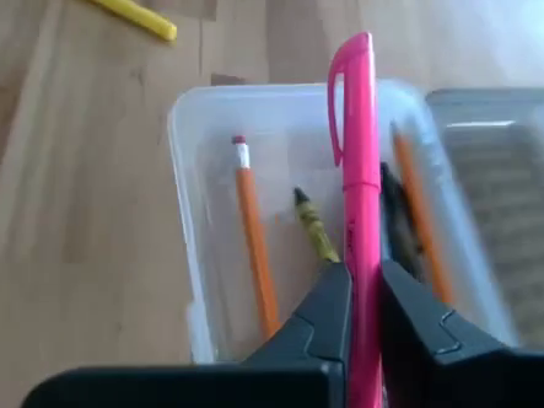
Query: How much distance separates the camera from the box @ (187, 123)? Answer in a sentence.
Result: The camera is separated from the box @ (187, 123) by 22.1 cm.
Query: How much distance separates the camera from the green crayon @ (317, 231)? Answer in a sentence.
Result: The camera is separated from the green crayon @ (317, 231) by 20.4 cm.
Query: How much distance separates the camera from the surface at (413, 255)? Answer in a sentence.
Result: The camera is separated from the surface at (413, 255) by 19.9 cm.
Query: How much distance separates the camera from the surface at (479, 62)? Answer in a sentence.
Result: The camera is separated from the surface at (479, 62) by 29.8 cm.
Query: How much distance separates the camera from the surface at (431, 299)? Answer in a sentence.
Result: The camera is separated from the surface at (431, 299) by 7.6 cm.
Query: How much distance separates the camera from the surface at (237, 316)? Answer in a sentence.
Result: The camera is separated from the surface at (237, 316) by 18.6 cm.
